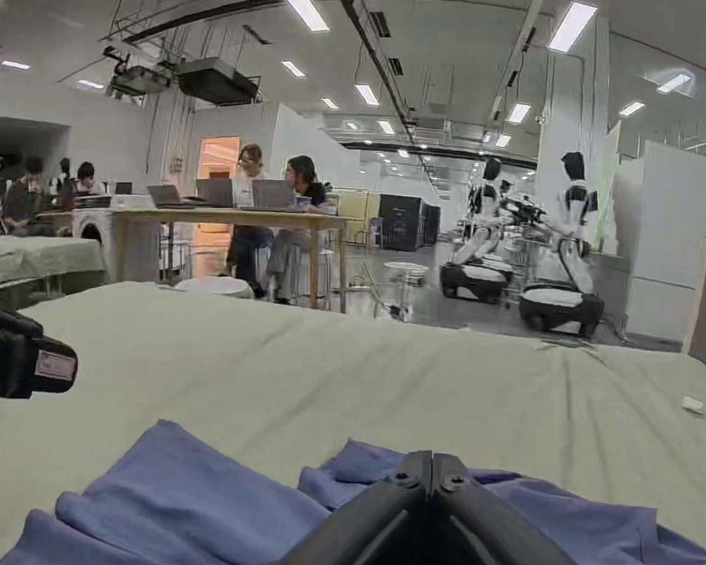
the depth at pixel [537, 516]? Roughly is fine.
24 centimeters.
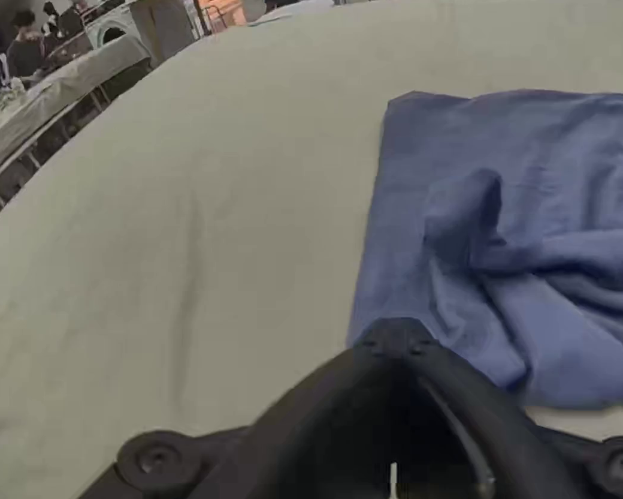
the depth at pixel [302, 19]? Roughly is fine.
77 centimeters.
